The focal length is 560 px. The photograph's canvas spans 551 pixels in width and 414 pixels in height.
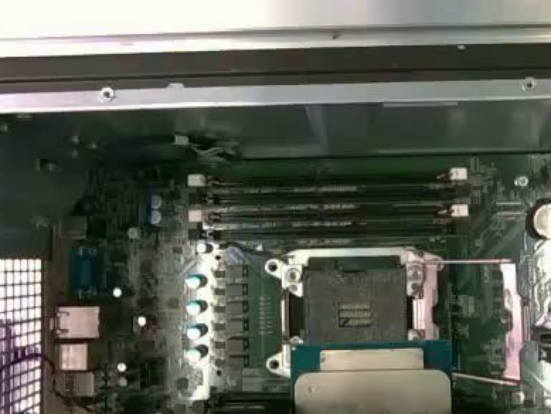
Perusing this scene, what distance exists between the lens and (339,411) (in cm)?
15.1

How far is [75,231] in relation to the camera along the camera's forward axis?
0.321 meters

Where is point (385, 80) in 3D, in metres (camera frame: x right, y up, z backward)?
(0.036, 0.041, -0.181)

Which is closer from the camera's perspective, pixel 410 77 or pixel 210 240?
pixel 410 77

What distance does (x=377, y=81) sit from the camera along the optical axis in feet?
0.594

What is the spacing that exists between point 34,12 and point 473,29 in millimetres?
277

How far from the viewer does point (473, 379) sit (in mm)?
309

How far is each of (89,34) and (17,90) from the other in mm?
187

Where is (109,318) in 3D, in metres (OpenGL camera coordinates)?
(-0.092, -0.063, -0.328)

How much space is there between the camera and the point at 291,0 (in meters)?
0.355

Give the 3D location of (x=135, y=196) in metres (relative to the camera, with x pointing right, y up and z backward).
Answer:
(-0.082, 0.006, -0.345)

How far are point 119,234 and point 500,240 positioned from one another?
8.80 inches

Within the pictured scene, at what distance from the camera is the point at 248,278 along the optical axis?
0.330 metres

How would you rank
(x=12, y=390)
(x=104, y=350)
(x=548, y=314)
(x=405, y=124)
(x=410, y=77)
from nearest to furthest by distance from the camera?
(x=410, y=77), (x=405, y=124), (x=12, y=390), (x=548, y=314), (x=104, y=350)

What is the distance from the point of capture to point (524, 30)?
0.334 m

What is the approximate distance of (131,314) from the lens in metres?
0.338

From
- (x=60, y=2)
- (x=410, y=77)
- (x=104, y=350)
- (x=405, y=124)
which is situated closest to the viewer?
(x=410, y=77)

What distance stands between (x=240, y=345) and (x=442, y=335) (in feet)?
0.377

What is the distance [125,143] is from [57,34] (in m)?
0.124

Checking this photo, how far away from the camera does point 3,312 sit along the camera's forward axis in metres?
0.276

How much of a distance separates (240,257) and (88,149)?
10.1cm

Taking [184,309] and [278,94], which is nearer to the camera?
[278,94]

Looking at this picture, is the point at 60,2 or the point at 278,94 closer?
the point at 278,94
